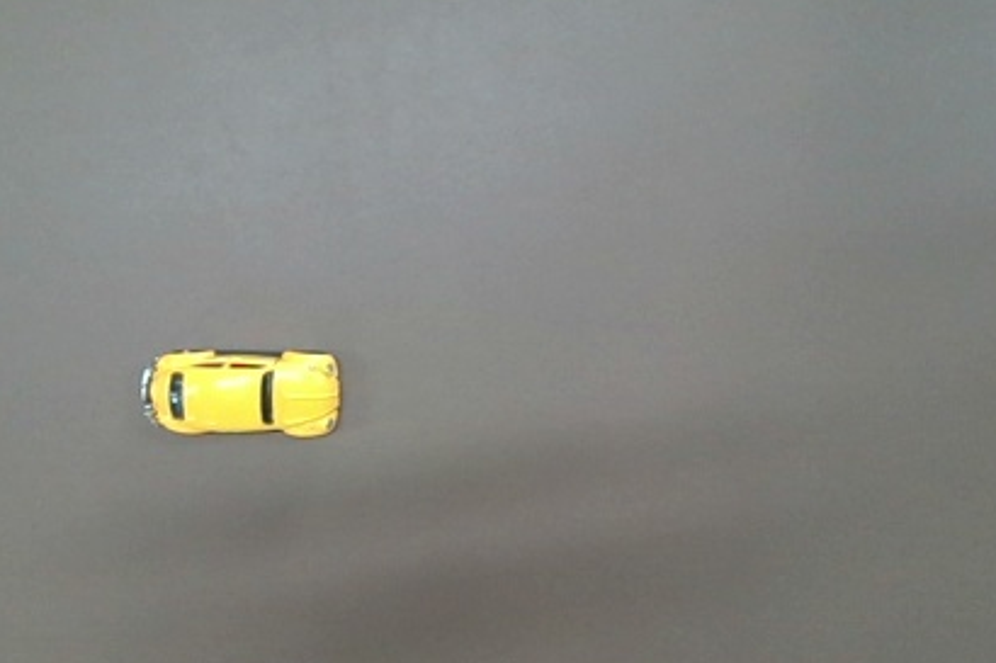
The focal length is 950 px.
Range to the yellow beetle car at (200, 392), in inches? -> 20.1 inches
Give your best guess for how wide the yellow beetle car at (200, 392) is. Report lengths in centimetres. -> 4.6 centimetres
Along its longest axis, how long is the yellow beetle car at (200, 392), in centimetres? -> 11.0 centimetres
